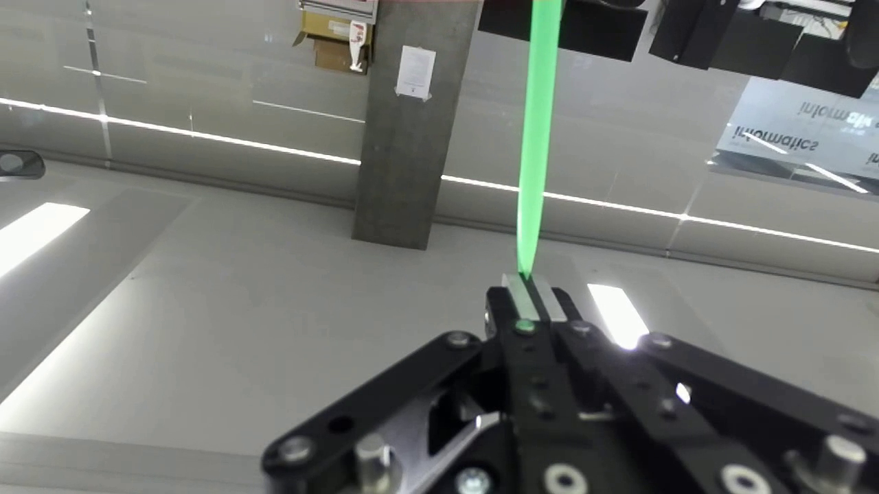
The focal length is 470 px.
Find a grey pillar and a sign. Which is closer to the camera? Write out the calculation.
Grey pillar: at (406, 165), depth ≈ 327.4 cm
Sign: at (796, 124), depth ≈ 392.5 cm
Compare the depths: 327.4 < 392.5
Closer: grey pillar
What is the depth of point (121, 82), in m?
3.45
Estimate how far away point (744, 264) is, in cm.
459.1
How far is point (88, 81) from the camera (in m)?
3.44
